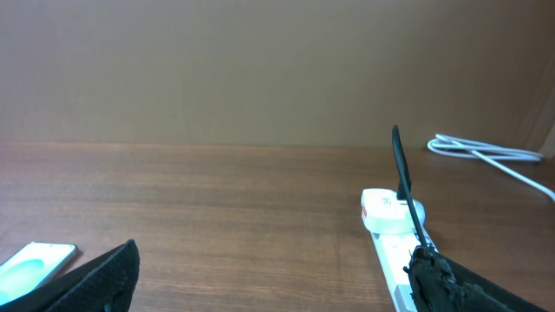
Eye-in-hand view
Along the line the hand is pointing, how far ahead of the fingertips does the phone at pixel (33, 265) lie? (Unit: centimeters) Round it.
approximately 16 centimeters
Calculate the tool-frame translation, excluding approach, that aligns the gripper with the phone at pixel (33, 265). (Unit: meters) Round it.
0.28 meters left; 0.17 meters down
